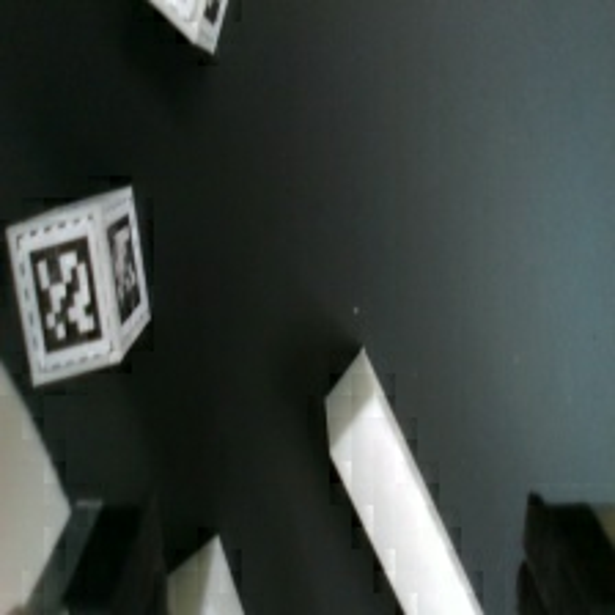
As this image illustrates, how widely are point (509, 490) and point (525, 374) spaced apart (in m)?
0.030

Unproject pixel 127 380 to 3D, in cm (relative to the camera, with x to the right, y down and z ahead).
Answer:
(-7.6, 1.8, 17.9)

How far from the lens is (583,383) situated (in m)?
0.184

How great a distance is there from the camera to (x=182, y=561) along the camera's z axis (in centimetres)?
19.0

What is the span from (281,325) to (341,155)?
4.6cm

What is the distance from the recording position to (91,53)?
0.162 m

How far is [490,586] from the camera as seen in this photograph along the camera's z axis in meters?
0.196

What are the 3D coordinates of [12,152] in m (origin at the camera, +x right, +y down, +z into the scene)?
(-0.114, -0.032, 0.166)

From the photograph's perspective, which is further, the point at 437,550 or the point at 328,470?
the point at 328,470

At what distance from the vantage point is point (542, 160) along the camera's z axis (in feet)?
0.563

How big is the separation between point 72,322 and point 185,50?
0.068 metres

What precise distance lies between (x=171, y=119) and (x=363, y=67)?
74 millimetres

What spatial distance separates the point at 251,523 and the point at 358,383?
6.2 centimetres

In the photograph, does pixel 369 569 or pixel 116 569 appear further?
pixel 369 569

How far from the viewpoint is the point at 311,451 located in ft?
0.607

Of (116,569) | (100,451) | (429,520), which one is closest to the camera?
(116,569)

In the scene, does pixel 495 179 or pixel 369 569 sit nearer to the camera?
pixel 495 179

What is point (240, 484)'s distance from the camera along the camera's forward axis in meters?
0.186

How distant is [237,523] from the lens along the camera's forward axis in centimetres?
18.9

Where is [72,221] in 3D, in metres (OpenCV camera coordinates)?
(-0.077, -0.015, 0.141)

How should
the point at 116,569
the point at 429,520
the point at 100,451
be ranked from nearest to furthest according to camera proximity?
the point at 116,569, the point at 429,520, the point at 100,451

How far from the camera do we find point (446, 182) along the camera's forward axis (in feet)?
0.563

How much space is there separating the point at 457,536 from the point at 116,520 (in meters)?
0.158
